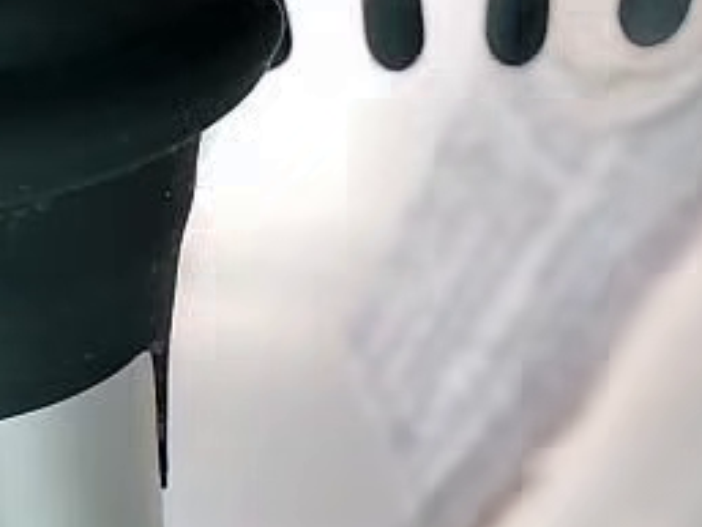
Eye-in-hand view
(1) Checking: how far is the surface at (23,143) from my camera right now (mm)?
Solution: 52 millimetres
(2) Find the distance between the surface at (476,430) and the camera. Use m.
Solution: 1.047 metres
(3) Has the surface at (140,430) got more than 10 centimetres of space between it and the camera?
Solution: no
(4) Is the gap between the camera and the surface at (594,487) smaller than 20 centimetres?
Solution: no
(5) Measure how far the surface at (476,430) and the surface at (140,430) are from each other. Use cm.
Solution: 100.8 centimetres
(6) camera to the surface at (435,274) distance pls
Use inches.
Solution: 46.5 inches
